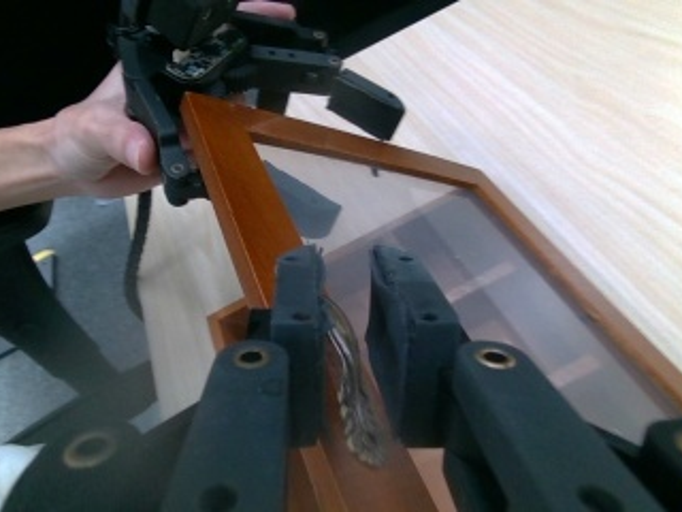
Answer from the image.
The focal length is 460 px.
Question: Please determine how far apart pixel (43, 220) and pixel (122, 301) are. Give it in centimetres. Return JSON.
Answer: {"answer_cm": 107.5}

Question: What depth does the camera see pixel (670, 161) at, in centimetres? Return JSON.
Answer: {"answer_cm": 34.5}

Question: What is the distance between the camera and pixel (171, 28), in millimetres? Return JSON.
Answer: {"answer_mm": 201}

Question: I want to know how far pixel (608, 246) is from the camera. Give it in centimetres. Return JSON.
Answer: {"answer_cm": 32.0}

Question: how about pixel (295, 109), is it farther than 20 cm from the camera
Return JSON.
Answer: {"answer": true}

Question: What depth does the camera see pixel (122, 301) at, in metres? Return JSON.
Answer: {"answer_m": 1.344}

